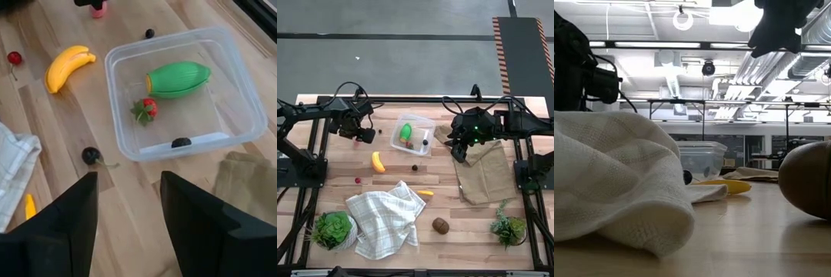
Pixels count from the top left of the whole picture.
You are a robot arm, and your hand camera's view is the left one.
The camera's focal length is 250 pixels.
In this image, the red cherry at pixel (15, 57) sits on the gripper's left.
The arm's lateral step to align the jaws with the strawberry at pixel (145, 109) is 1.6 in to the right.
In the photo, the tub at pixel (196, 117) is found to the right of the gripper.
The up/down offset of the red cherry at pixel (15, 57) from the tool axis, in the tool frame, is 1.4 in up.
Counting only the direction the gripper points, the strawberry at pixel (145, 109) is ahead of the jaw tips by 9.4 in.
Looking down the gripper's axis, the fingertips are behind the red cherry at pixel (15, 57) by 14.5 in.
